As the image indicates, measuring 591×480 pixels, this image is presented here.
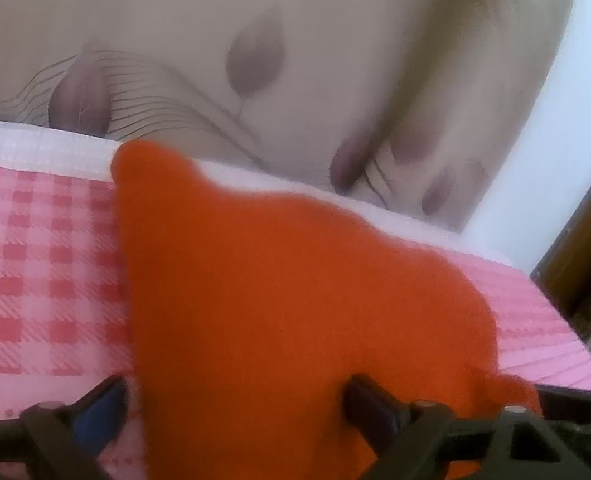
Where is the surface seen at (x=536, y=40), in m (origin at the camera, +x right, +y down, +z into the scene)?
(0.308, -0.254, 0.418)

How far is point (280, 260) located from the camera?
162mm

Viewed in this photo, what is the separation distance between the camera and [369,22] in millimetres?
361

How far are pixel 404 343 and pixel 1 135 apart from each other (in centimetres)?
30.7

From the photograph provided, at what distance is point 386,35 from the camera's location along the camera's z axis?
37.5 cm

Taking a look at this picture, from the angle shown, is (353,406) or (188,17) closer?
(353,406)

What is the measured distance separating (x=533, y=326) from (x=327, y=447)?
0.424 m

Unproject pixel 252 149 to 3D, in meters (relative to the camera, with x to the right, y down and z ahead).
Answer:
(-0.040, -0.089, 0.401)

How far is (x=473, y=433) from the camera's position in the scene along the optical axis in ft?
0.273

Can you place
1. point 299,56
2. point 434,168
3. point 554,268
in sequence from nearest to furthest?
point 299,56 < point 434,168 < point 554,268

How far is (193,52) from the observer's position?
12.62 inches

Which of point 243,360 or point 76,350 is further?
point 76,350

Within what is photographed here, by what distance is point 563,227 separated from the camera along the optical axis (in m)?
0.797

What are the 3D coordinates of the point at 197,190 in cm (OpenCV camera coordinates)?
(-4.5, -2.4, 19.1)

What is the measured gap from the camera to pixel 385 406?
110mm

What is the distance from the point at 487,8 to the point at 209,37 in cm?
27.2

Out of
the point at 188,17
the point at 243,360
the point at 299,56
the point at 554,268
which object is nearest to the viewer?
the point at 243,360

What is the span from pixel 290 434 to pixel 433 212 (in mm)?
469

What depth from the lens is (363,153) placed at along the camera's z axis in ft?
1.487

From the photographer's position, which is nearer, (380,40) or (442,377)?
(442,377)

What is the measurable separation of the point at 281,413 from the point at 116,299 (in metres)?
0.113

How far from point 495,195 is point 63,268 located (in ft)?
1.975

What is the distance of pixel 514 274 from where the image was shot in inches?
22.42
